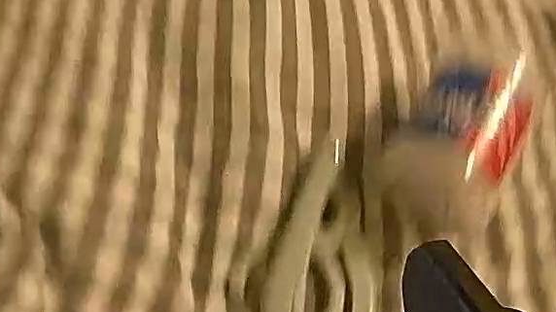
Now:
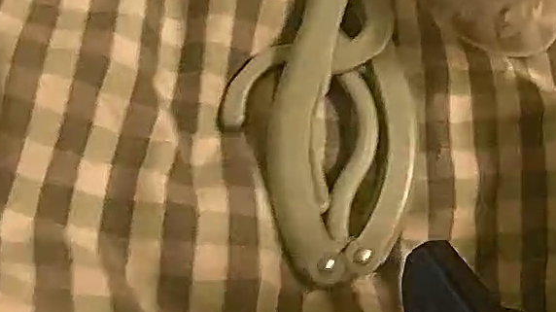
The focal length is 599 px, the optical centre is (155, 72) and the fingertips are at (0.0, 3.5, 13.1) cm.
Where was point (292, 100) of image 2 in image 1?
[281, 275]
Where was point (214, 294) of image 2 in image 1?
out of view
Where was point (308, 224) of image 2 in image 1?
out of view
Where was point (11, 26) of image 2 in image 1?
[75, 214]
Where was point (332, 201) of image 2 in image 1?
out of view
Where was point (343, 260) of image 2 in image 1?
out of view
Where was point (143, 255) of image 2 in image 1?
out of view
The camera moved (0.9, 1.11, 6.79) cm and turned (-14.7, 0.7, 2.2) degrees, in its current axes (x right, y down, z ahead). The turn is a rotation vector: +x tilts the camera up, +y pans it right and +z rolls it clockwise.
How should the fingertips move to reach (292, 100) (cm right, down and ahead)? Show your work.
Same point in image 1: (281, 275)
Lens distortion: too large to triangulate
Depth by eye ≈ 18.7 cm
Right of the camera = (x - centre x) * depth / focal length = (292 - 155) * 18.7 / 599 = 4.3 cm
Down from the camera = (y - centre y) * depth / focal length = (100 - 72) * 18.7 / 599 = 0.9 cm
Offset = (right, down, depth) - fingertips = (4.3, 0.9, 18.7) - (0.0, 3.5, 13.1) = (4.3, -2.6, 5.6) cm
Is that point where the fingertips would close? no
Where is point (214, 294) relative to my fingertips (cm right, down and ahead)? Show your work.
Same point in image 1: out of view, so can't triangulate
Depth by eye ≈ 15.6 cm
Right of the camera ≈ 1.6 cm
Down from the camera ≈ 6.1 cm
Offset = (right, down, depth) - fingertips = (1.6, 6.1, 15.6) - (0.0, 3.5, 13.1) = (1.6, 2.6, 2.5) cm
Is that point where the fingertips would close? no
